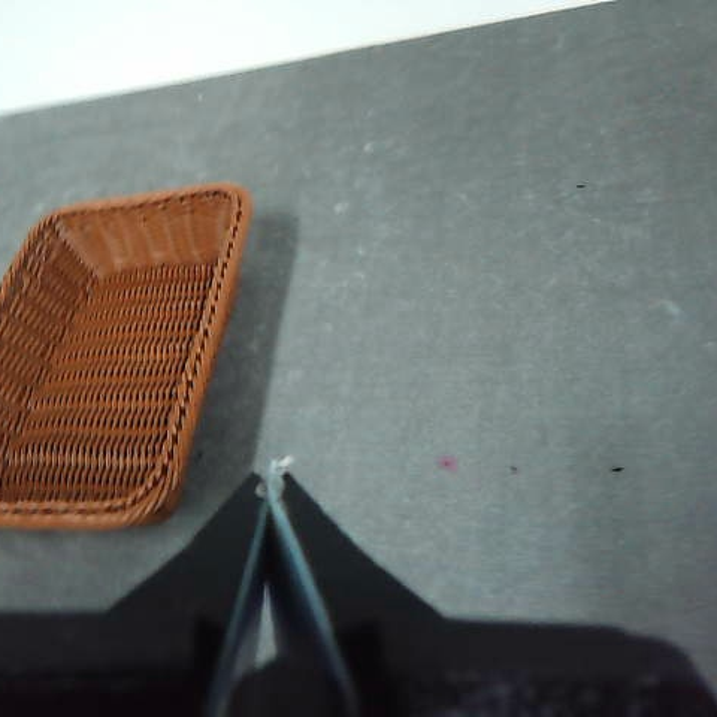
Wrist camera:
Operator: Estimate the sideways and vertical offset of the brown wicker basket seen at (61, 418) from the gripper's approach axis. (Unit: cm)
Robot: 15.5 cm to the left, then 14.6 cm down
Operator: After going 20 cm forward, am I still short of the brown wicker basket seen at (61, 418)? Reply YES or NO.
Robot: YES
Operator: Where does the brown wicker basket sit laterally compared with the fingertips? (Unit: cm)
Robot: 15.5 cm to the left
